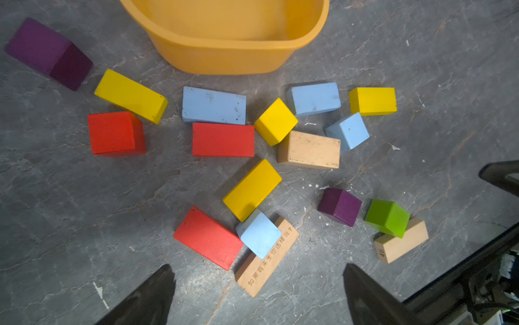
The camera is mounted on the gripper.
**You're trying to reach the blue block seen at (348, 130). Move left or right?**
Right.

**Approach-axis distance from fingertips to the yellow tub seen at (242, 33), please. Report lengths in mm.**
Around 175 millimeters.

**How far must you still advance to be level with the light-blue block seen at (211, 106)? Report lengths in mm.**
Around 118 millimeters.

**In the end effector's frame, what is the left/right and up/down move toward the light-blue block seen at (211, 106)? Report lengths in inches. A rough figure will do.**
Left 2 inches; up 2 inches.

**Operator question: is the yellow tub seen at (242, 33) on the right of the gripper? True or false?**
False.

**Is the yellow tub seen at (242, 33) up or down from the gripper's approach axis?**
Up.

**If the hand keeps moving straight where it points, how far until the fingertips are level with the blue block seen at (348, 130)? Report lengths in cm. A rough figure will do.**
Around 13 centimeters.

